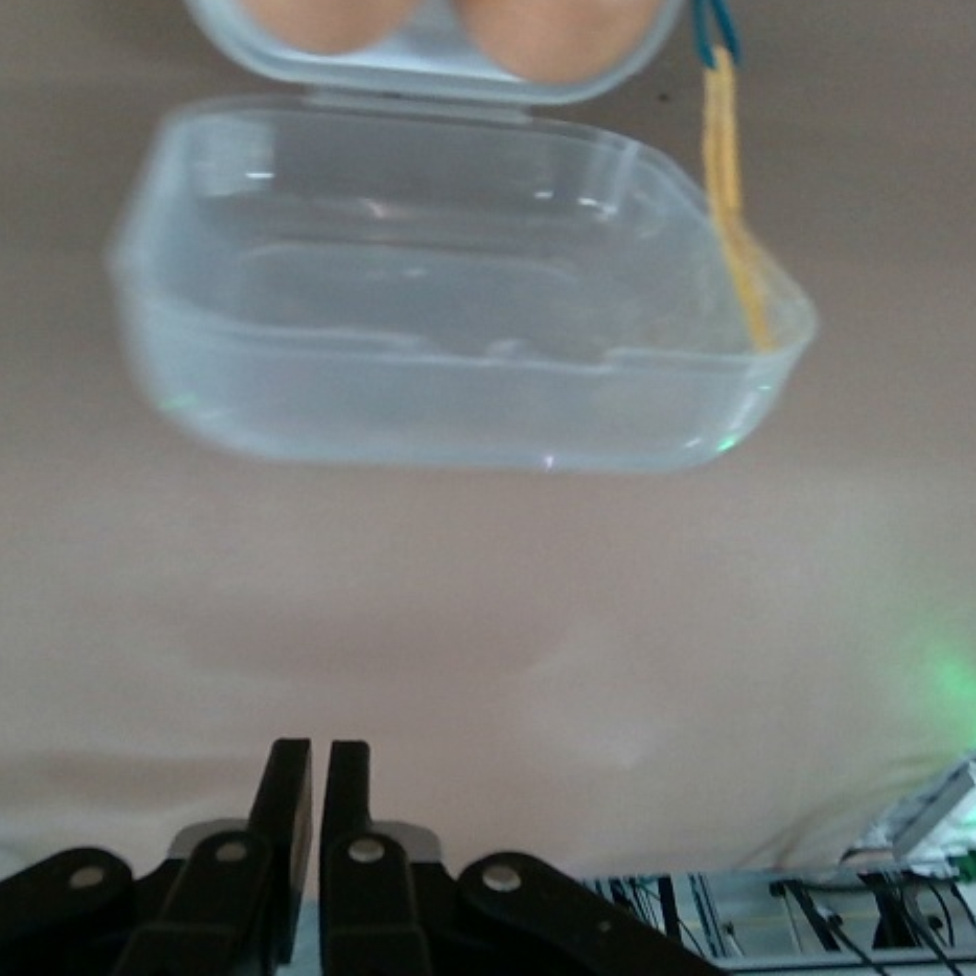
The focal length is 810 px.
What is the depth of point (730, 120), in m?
0.214
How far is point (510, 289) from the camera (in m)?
0.202
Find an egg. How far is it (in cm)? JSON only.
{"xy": [554, 26], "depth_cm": 15.5}
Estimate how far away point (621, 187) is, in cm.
21.1
